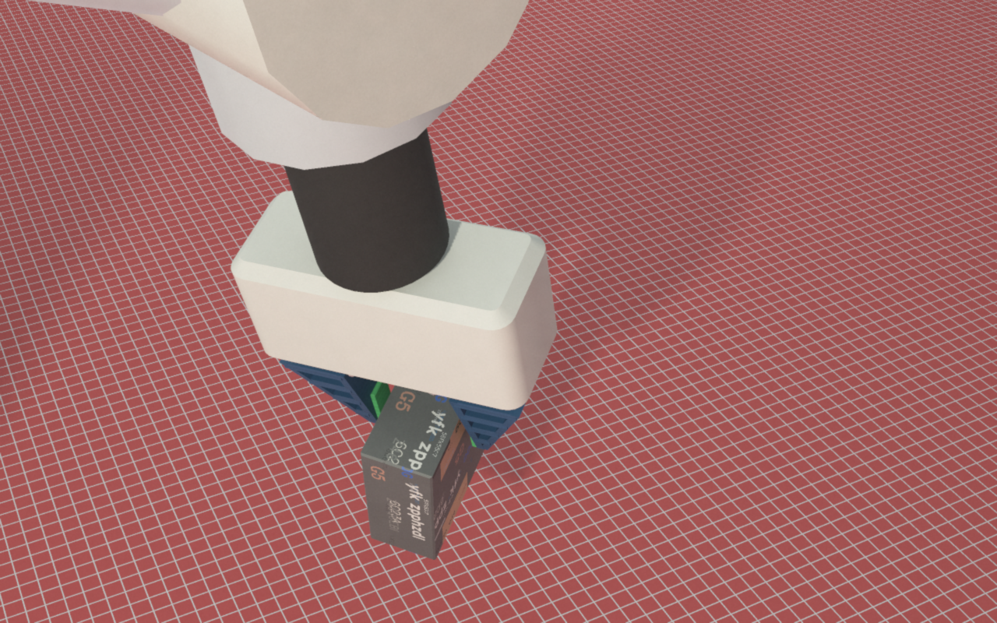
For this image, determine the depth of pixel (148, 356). 77.1 centimeters.
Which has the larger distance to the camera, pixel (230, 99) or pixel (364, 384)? Pixel (364, 384).
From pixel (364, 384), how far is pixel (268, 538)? 16.2 centimeters.
